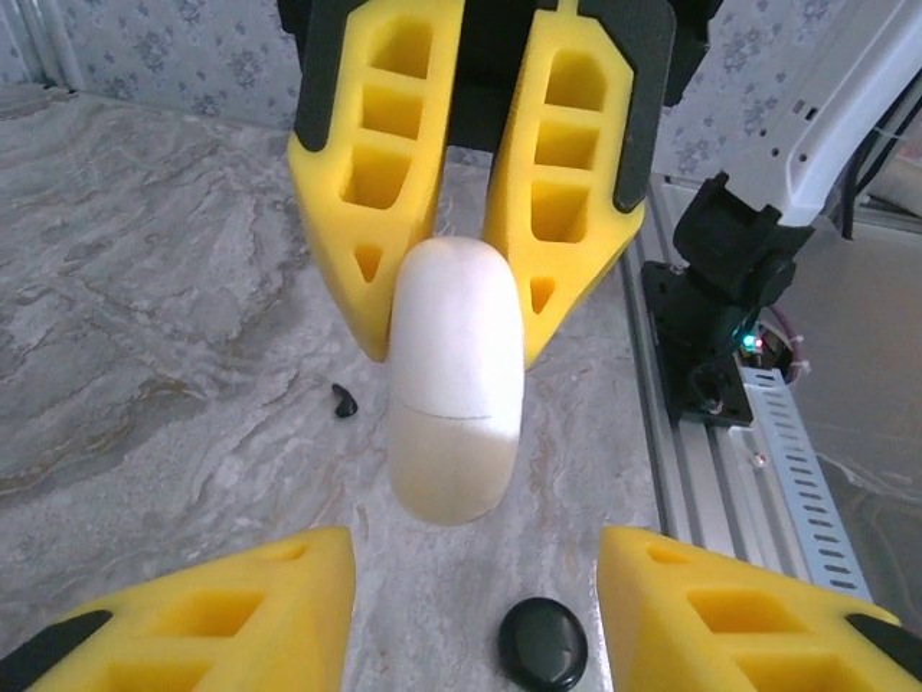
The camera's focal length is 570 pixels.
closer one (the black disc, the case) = case
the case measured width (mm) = 19
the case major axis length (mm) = 45
